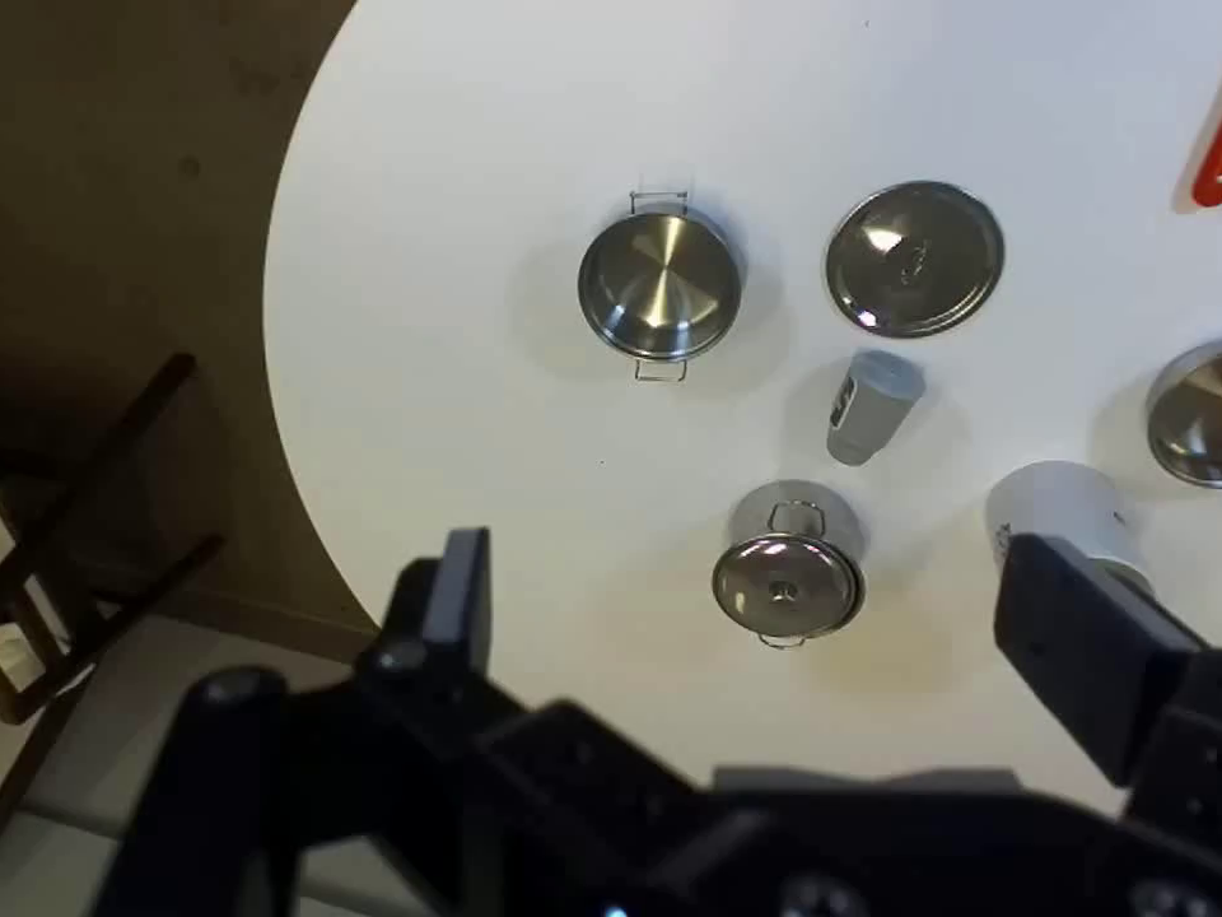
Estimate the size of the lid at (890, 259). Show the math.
Physical size ≈ 10.0 cm
Edge pixels: (826, 259), (1002, 259)
Size in pixels = 1002 - 826 = 176 px
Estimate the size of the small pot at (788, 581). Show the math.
Physical size ≈ 11.8 cm
Edge pixels: (788, 480), (788, 647)
Size in pixels = 647 - 480 = 167 px
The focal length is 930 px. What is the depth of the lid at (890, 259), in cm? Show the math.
Distance from the camera = focal length * physical size / size in pixels = 930 * 10.0 / 176 = 52.8 cm
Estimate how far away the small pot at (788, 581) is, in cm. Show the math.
Distance from the camera = focal length * physical size / size in pixels = 930 * 11.8 / 167 = 65.7 cm
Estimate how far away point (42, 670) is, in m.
1.54
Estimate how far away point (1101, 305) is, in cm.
55.4
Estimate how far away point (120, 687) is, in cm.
193.3
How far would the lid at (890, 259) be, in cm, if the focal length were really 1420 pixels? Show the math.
Distance from the camera = focal length * physical size / size in pixels = 1420 * 10.0 / 176 = 80.7 cm
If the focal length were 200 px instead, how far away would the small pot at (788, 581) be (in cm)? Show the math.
Distance from the camera = focal length * physical size / size in pixels = 200 * 11.8 / 167 = 14.1 cm
